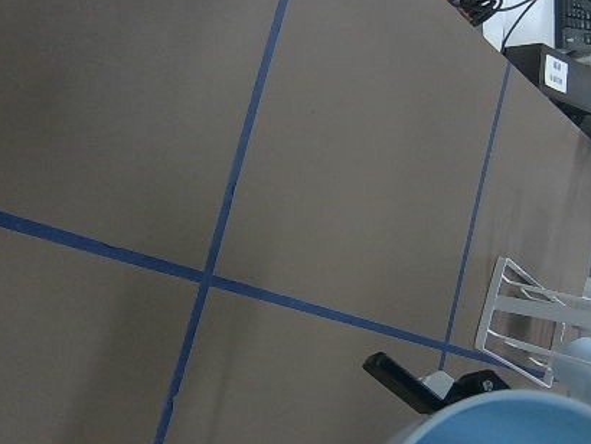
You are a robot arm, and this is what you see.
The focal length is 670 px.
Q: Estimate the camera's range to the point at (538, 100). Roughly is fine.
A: Approximately 38 in.
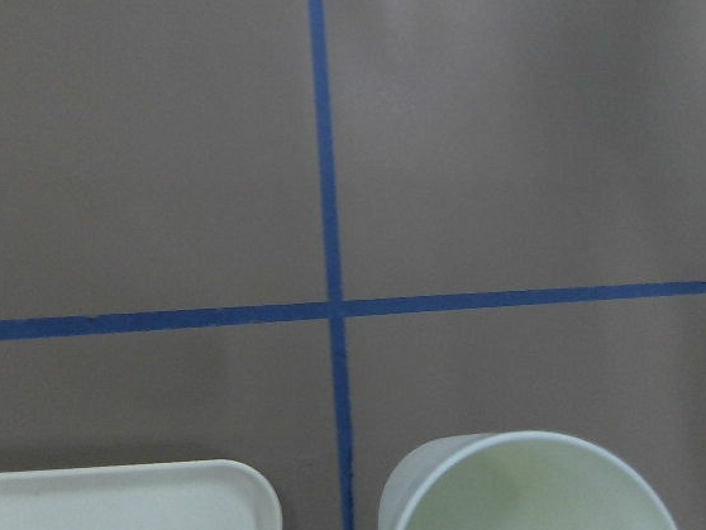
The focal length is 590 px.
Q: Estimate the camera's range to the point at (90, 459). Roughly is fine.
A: Approximately 12 in.
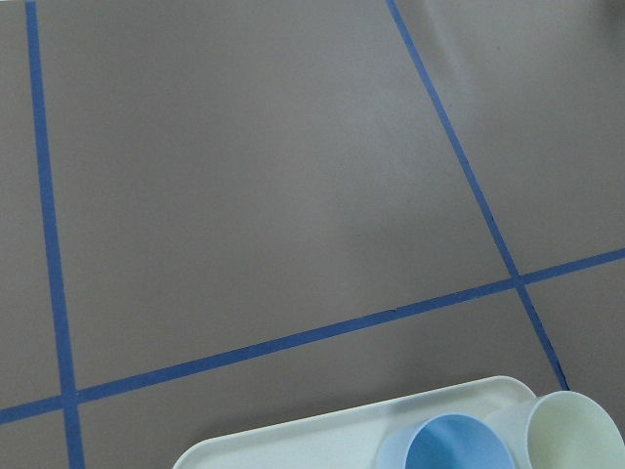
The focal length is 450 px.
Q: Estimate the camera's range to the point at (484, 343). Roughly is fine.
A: Approximately 16 in.
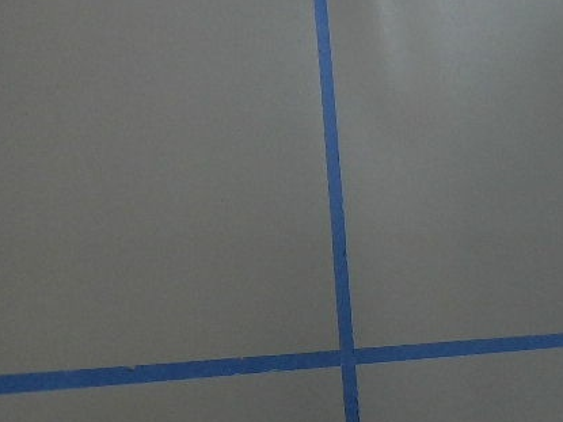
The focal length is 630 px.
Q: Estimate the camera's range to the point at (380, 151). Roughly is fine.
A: Approximately 18 in.
